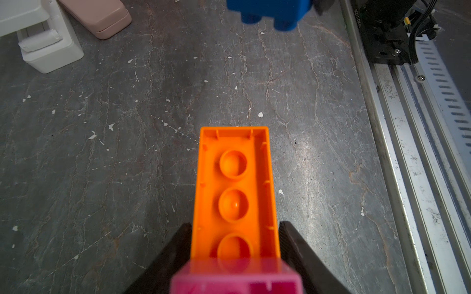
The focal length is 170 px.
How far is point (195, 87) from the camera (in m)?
0.244
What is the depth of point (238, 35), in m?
0.288
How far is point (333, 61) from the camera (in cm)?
26.3
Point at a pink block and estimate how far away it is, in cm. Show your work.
Pixel: (273, 271)
Opposite edges: (173, 275), (299, 275)
Size in pixels = 299 - 173 = 126 px
True size ~ 3.9 cm
Distance = focal length * true size / size in pixels = 170 * 3.9 / 126 = 5.3 cm
